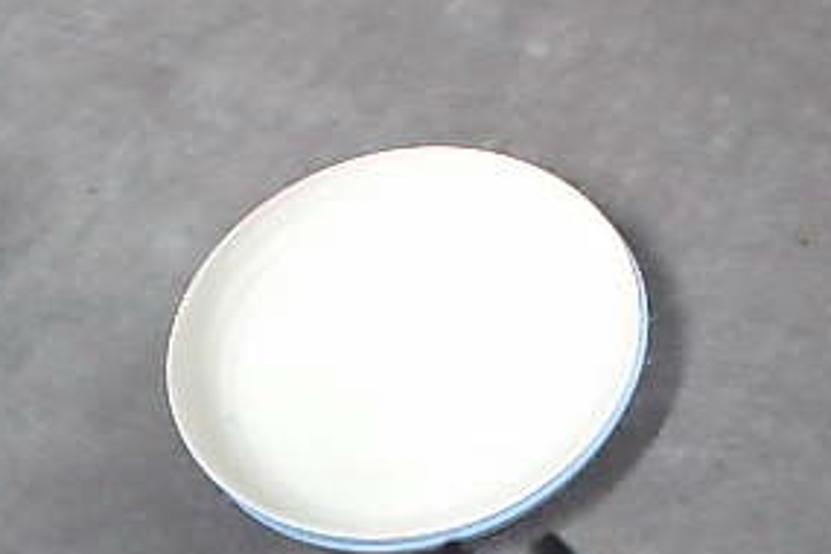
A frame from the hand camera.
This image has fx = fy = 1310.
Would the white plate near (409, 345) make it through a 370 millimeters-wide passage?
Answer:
yep
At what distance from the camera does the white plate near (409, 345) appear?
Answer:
571 millimeters
